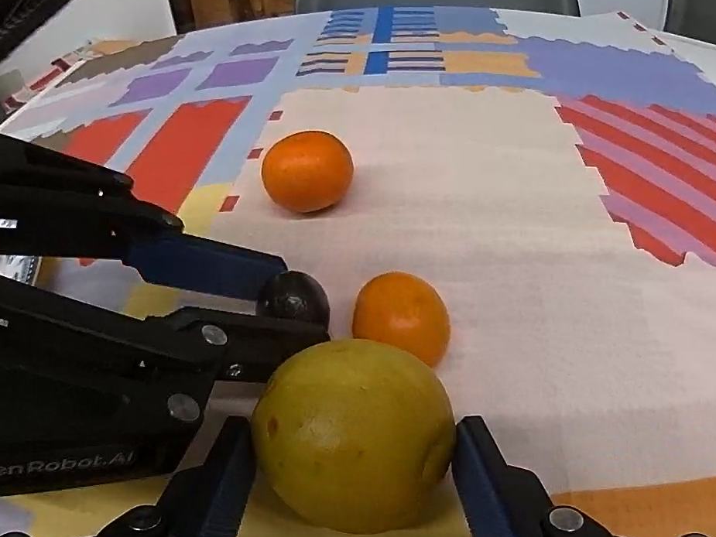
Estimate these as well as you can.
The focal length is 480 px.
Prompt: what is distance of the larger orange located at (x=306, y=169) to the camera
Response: Around 19.3 cm

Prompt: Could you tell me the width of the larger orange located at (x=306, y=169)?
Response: Around 3.9 cm

